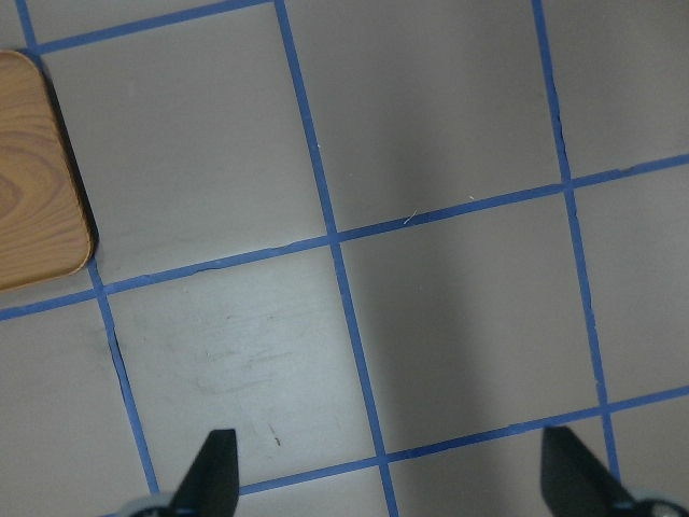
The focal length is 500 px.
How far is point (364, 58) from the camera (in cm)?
48.1
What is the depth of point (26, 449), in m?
0.515
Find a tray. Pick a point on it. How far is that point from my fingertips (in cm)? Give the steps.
Where the fingertips would meet: at (385, 439), depth ≈ 16.0 cm
Tray: at (37, 182), depth ≈ 48.4 cm
Ahead = object depth − fingertip depth = 48.4 − 16.0 = 32.4 cm
Right of the fingertips ≈ -31.6 cm
Down from the fingertips ≈ -13.2 cm
Total distance = √(ahead² + right² + down²) = √(32.4² + (-31.6)² + (-13.2)²) = 47.1 cm
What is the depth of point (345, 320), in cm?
50.8
